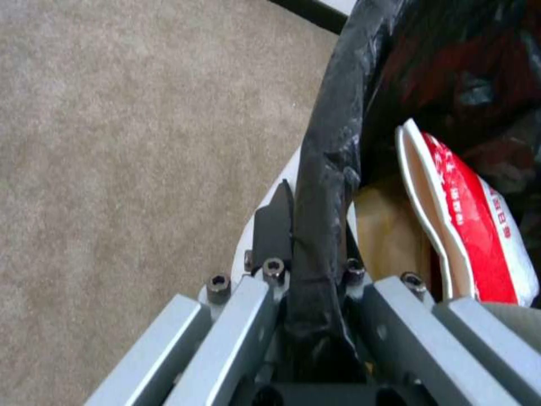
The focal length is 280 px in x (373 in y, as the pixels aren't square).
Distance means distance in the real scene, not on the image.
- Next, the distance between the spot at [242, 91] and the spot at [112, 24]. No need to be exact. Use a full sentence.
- The distance from the spot at [242, 91] to the spot at [112, 24] is 30 cm.
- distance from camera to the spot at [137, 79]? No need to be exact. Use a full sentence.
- From where the picture was taken, the spot at [137, 79] is about 56 cm away.
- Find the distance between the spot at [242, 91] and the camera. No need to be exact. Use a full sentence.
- From the viewpoint of this photo, the spot at [242, 91] is 65 cm away.
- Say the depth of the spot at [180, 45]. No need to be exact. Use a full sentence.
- Along the camera's viewing axis, the spot at [180, 45] is 63 cm out.
